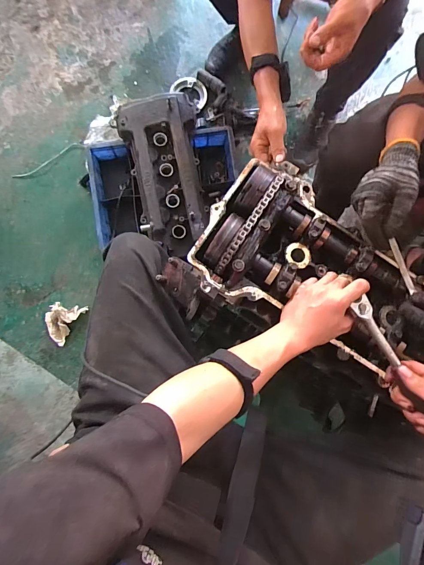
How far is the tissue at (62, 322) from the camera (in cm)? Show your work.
Opposite edges: (86, 306), (58, 346)
Actual span ≈ 15.1 cm
Apparent span = √((86 - 58)² + (346 - 306)²) = 49 px
Focal length ≈ 320 px
Depth = focal length × actual span / apparent span = 320 × 15.1 / 49 = 98.6 cm
